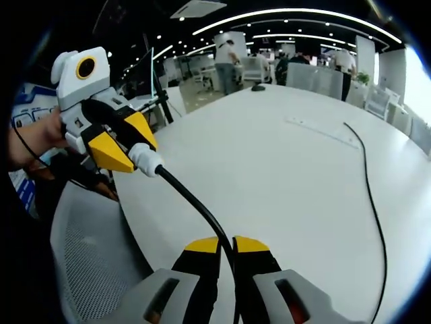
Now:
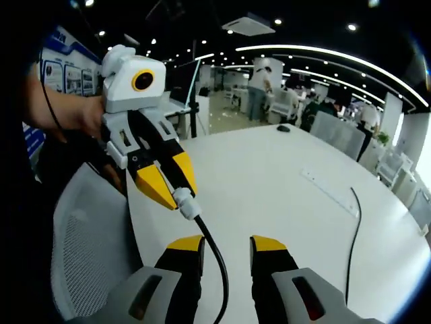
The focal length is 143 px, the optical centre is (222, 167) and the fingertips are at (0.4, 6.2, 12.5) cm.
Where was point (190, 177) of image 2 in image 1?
[146, 132]
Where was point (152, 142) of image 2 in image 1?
[104, 116]
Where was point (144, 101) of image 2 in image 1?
[93, 87]
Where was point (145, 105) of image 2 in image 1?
[96, 91]
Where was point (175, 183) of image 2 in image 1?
[130, 144]
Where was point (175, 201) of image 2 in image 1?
[131, 160]
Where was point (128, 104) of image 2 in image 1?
[79, 95]
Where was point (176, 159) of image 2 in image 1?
[129, 120]
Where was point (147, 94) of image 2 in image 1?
[94, 79]
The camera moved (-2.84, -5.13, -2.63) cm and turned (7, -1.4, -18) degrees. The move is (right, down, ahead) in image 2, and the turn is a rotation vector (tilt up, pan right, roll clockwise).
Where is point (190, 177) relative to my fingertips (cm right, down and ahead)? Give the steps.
In image 1: (146, 132)
Lens distortion: too large to triangulate
Depth ≈ 15.1 cm
Right of the camera = (x - centre x) * depth / focal length = (190 - 222) * 15.1 / 143 = -3.4 cm
Down from the camera = (y - centre y) * depth / focal length = (177 - 167) * 15.1 / 143 = 1.1 cm
Offset = (right, down, depth) - fingertips = (-3.4, 1.1, 15.1) - (0.4, 6.2, 12.5) = (-3.8, -5.1, 2.6) cm
If I closed now, would that point be between the fingertips? no
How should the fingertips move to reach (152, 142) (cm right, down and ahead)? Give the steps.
In image 1: (104, 116)
Lens distortion: too large to triangulate
Depth ≈ 16.0 cm
Right of the camera ≈ -8.6 cm
Down from the camera ≈ -3.2 cm
Offset = (right, down, depth) - fingertips = (-8.6, -3.2, 16.0) - (0.4, 6.2, 12.5) = (-9.0, -9.4, 3.5) cm
If I closed now, would that point be between the fingertips? no
